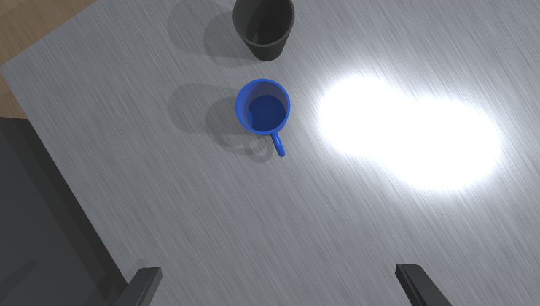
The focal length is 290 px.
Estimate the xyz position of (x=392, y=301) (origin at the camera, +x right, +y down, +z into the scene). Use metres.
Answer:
(0.201, 0.245, 0.486)

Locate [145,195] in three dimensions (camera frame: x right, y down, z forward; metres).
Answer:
(-0.214, 0.072, 0.491)

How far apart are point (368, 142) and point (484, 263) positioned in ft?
0.882

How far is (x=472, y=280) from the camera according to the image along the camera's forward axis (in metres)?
0.481

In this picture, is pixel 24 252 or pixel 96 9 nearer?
pixel 96 9

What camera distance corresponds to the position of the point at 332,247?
48.5 centimetres

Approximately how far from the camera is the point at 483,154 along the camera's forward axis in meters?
0.473

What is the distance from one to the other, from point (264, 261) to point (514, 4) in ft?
1.871

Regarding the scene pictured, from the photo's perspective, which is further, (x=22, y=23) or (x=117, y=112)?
(x=22, y=23)

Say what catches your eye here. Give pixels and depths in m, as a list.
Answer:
- cup (264, 20): 0.444 m
- mug (264, 109): 0.475 m

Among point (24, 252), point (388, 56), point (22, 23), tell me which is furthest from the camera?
point (22, 23)

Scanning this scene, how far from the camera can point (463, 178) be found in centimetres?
47.5

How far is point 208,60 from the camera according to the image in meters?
0.479

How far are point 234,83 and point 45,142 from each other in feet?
1.131

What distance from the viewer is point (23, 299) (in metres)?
0.482

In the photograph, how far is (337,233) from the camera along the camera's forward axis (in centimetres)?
48.4

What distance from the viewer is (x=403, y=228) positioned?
0.481m

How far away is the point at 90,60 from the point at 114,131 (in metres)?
0.127
